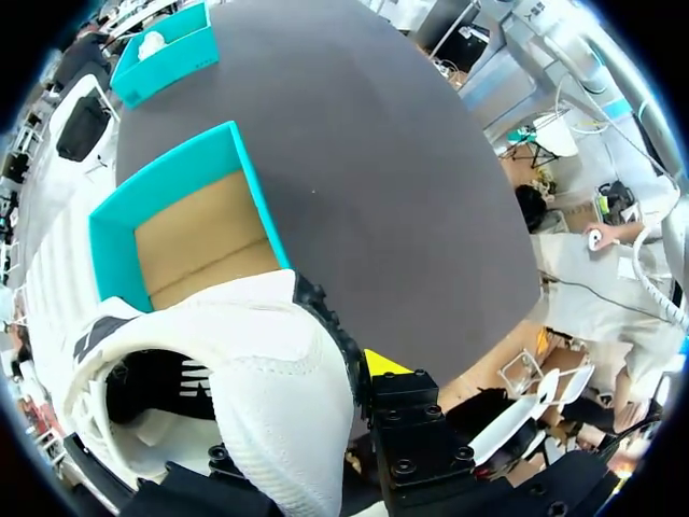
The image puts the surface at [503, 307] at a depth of 47.6 cm.
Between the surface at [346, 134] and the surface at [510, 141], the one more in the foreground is the surface at [346, 134].
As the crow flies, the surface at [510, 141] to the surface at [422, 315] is 127.8 cm.
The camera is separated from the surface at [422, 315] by 42.7 cm.
